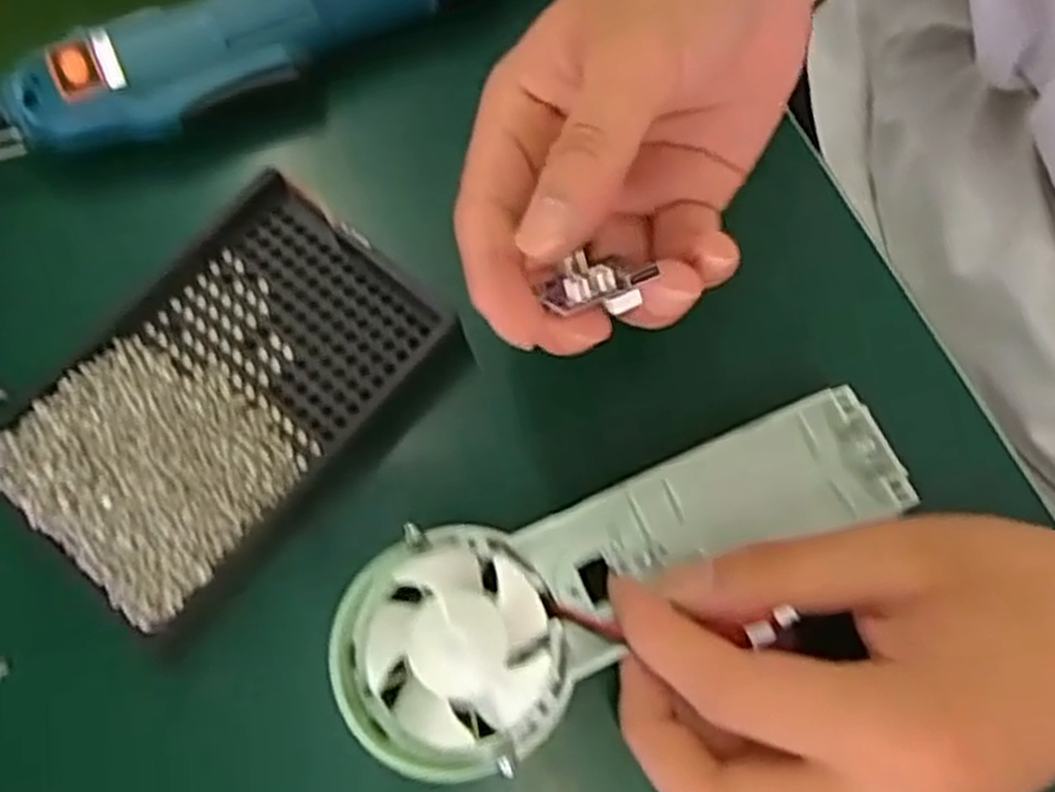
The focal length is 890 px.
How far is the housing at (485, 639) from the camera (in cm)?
26.1
